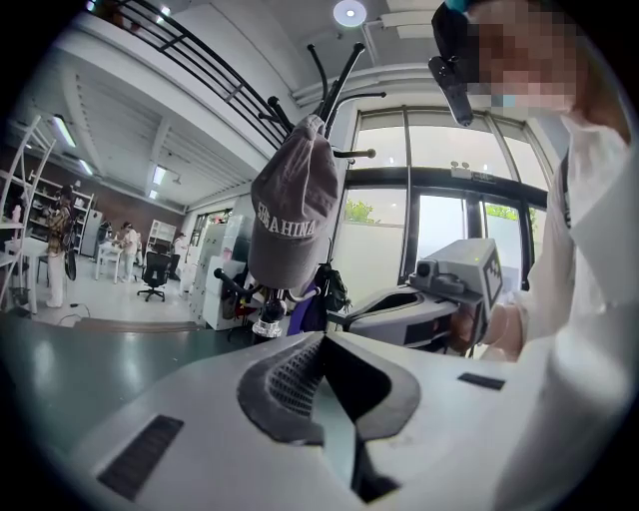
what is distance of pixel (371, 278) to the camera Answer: Pixel (371, 278) appears at a camera distance of 1.790 m.
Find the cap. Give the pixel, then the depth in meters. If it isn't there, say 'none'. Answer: (295, 215), 0.168 m
